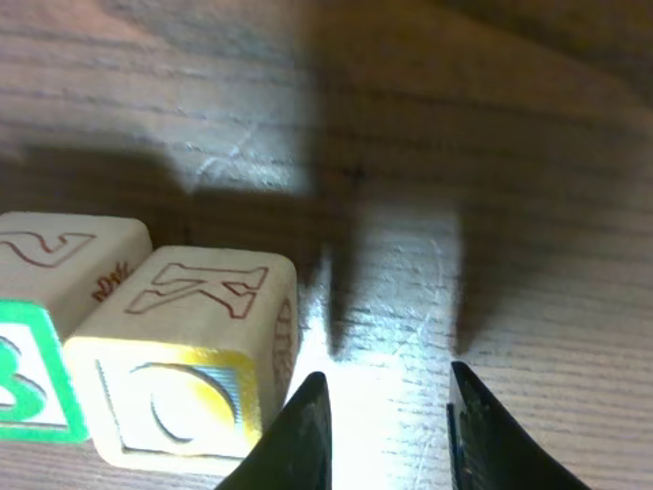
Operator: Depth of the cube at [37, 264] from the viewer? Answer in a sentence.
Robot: From the lens, the cube at [37, 264] is about 72 mm away.
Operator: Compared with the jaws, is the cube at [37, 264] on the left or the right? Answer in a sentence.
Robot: In this image, the cube at [37, 264] sits on the gripper's left.
